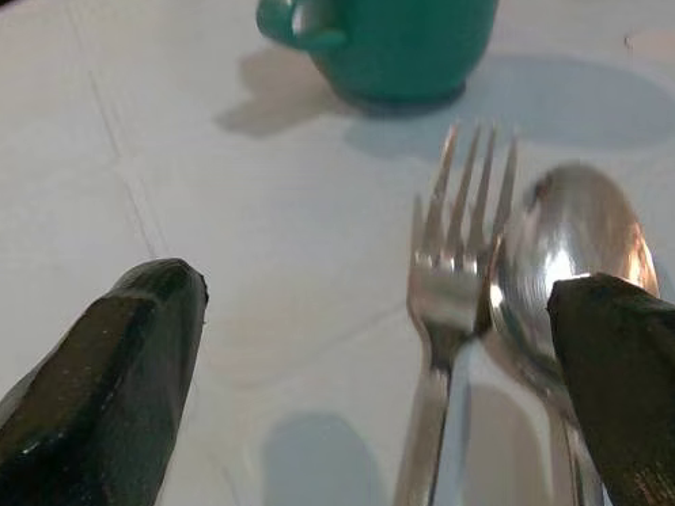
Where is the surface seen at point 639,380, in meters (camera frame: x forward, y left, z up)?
(0.077, -0.041, -0.018)

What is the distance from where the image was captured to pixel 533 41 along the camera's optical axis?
0.279 metres

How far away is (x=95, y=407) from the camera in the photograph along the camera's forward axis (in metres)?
0.060

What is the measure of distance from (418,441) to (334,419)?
1.9 centimetres

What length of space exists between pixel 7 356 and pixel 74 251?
38mm

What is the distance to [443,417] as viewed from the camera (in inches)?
4.83

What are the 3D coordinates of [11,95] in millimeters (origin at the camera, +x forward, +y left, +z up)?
(229, 139, 67)

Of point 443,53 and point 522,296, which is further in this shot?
point 443,53

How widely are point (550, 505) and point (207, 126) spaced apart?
0.171 meters

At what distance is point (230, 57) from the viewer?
0.855 ft

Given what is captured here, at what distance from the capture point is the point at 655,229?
173 mm

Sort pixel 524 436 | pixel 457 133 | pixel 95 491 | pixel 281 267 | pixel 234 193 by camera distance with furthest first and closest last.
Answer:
pixel 457 133 > pixel 234 193 > pixel 281 267 > pixel 524 436 > pixel 95 491

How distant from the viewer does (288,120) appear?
8.56 inches

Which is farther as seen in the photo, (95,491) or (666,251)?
(666,251)

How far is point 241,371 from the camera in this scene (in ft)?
0.432

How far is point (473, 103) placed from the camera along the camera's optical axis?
0.229 metres

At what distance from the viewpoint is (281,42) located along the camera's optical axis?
0.601ft

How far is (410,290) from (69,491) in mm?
106

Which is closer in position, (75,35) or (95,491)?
(95,491)

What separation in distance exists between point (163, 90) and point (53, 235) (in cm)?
9.7

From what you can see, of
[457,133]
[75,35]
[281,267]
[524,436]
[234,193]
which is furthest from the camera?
[75,35]

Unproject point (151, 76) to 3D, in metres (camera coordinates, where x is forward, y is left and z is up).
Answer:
(0.244, 0.084, 0.079)

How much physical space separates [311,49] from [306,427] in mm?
127
